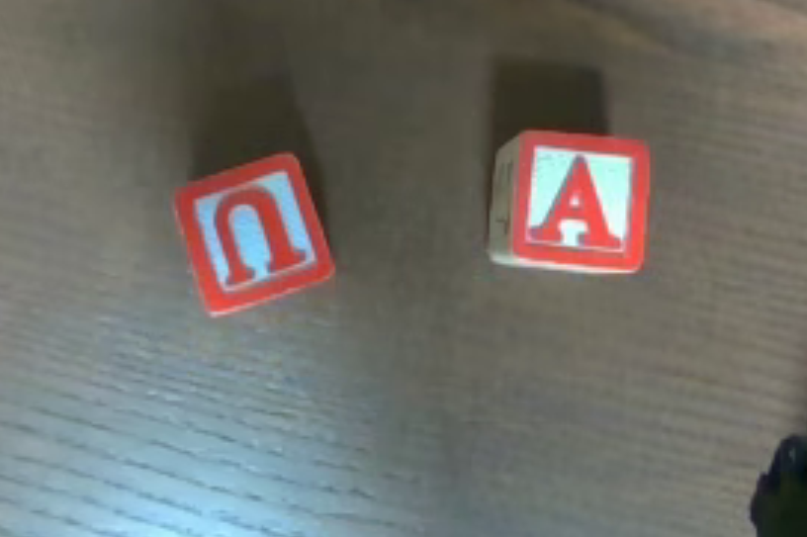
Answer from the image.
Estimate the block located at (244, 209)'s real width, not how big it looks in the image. 30 mm
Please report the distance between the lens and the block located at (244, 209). 219 mm
